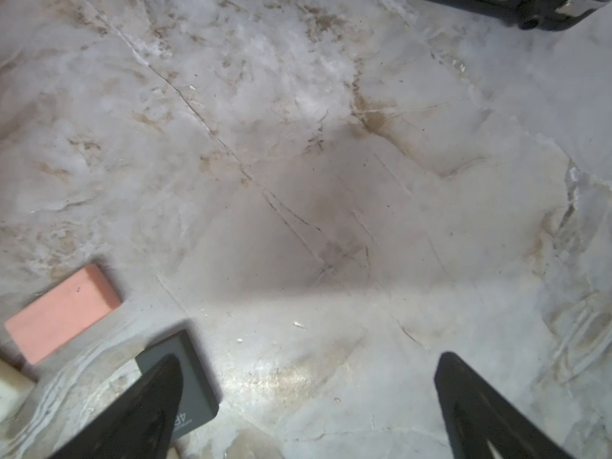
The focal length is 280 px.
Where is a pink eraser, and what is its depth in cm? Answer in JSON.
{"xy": [61, 311], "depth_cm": 13.7}
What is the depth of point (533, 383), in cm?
17.0
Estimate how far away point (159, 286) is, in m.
0.151
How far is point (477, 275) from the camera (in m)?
0.168
